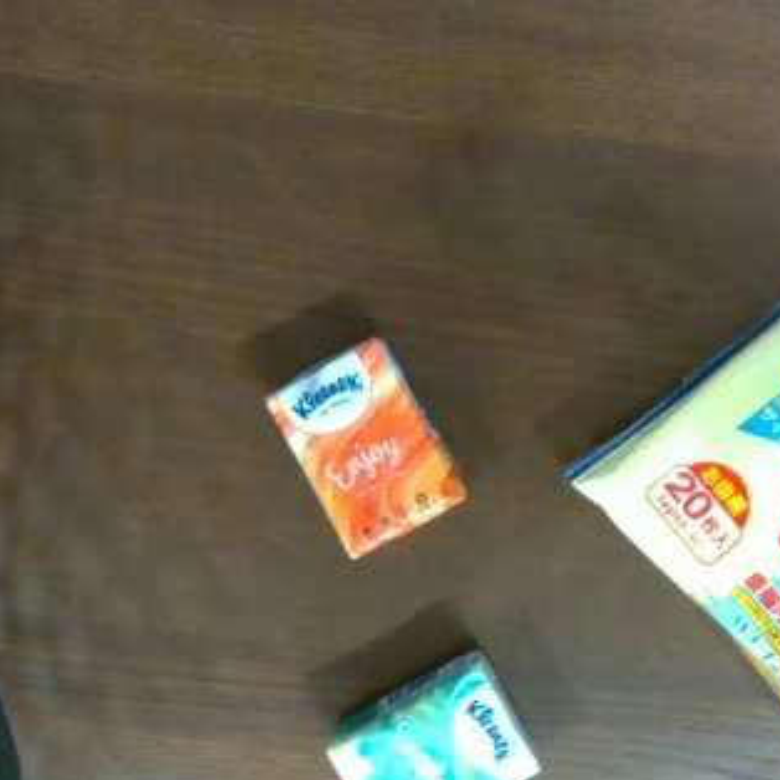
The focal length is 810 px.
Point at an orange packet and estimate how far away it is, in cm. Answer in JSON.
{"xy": [373, 455], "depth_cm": 32.1}
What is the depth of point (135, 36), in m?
0.341
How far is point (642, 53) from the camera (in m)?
0.333
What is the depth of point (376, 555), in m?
0.351
